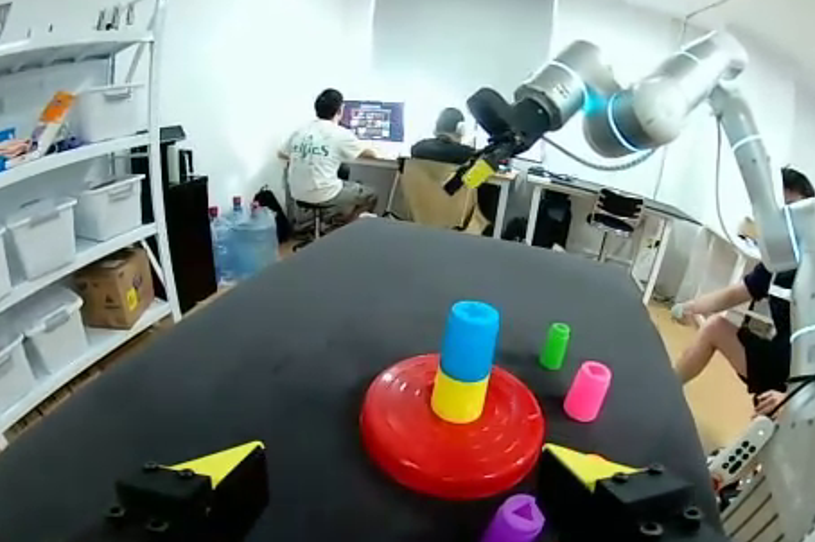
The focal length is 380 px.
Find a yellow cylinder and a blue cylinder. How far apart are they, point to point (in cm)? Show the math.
Yellow cylinder: at (458, 401), depth ~ 30.7 cm
Blue cylinder: at (474, 322), depth ~ 27.8 cm
Difference in the image plane ~ 6.7 cm
Depth difference = 30.7 - 27.8 = 2.9 cm
Distance = sqrt(difference in the image plane**2 + depth difference**2) = sqrt(6.7**2 + 2.9**2) = 7.3 cm
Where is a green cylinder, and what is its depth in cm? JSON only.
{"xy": [553, 352], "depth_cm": 42.7}
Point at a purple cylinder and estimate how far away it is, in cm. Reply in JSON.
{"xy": [517, 523], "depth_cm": 19.9}
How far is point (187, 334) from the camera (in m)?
0.433
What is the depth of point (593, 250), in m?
2.568
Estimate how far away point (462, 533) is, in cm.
24.2
